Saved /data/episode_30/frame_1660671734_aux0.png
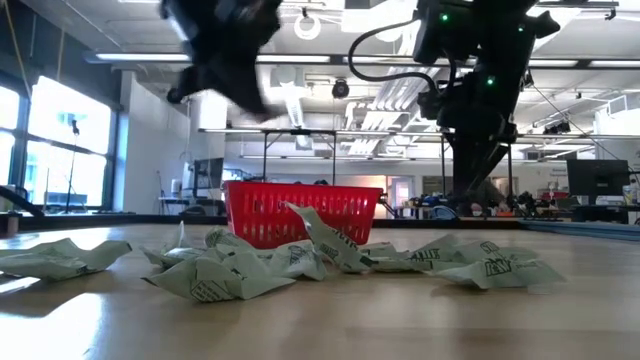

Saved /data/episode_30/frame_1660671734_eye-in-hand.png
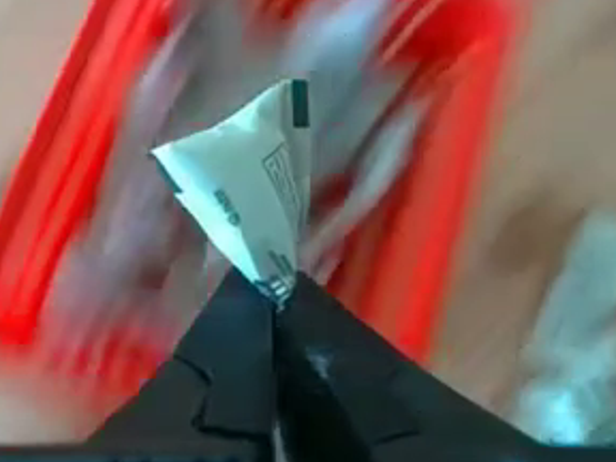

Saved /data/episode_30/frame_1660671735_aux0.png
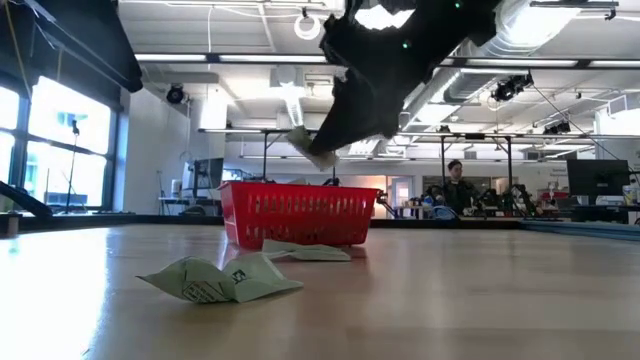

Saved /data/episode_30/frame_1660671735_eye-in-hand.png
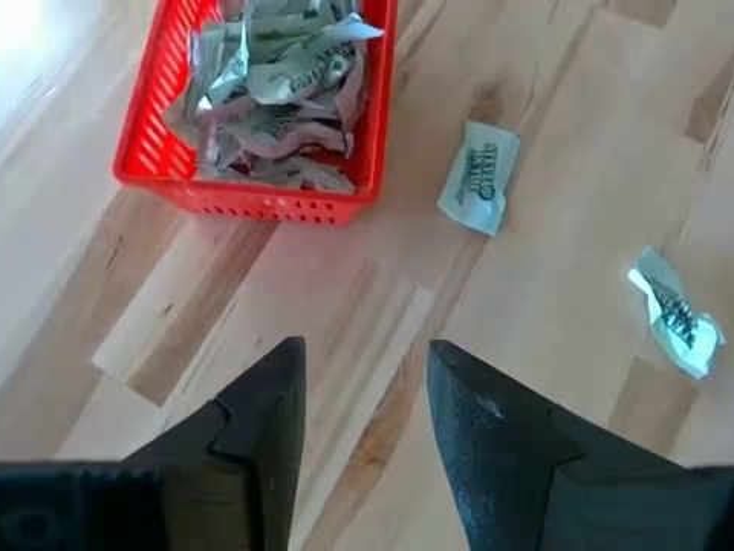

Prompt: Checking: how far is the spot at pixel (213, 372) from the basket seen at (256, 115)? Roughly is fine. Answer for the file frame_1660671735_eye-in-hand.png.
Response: 13 centimetres.

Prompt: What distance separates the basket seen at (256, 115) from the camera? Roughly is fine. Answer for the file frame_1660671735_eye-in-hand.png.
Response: 24 centimetres.

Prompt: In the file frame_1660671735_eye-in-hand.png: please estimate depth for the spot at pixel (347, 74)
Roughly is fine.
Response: 24 centimetres.

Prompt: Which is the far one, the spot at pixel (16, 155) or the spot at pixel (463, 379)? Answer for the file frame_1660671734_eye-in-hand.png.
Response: The spot at pixel (463, 379).

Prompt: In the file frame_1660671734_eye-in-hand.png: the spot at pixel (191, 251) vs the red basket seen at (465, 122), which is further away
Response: The red basket seen at (465, 122).

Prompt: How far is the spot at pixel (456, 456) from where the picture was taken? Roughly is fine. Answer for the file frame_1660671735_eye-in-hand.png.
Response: 9 centimetres.

